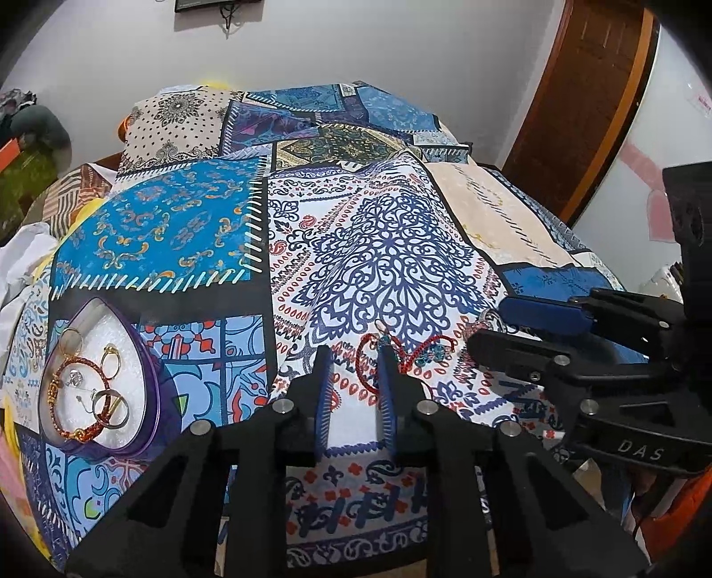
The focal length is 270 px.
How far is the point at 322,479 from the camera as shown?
3.22 inches

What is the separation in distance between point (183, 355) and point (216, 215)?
126 millimetres

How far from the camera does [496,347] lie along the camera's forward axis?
0.111m

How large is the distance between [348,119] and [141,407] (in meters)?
0.639

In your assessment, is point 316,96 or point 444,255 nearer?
point 444,255

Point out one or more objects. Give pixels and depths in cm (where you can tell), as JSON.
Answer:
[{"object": "purple heart-shaped box", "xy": [96, 378]}, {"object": "red beaded bracelet", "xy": [370, 363]}, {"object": "wooden door", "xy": [583, 102]}, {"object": "patterned bedspread", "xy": [392, 249], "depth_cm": 16.1}]

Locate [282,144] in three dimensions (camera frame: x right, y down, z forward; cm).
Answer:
(-11.3, -21.7, 36.5)

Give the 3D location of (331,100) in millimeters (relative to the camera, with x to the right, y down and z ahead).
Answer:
(-69, -507, 618)

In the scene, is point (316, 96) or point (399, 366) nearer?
point (399, 366)

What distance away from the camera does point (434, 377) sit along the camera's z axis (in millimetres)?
117

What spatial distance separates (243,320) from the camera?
0.161 meters

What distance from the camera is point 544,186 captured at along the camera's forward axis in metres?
1.439

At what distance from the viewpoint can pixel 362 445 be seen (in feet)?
0.304

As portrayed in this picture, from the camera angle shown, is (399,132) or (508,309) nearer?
(508,309)

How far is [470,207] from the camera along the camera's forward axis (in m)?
0.252

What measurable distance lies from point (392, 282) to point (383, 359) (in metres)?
0.051

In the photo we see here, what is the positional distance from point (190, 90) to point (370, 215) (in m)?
0.571

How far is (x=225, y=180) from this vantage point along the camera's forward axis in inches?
10.24
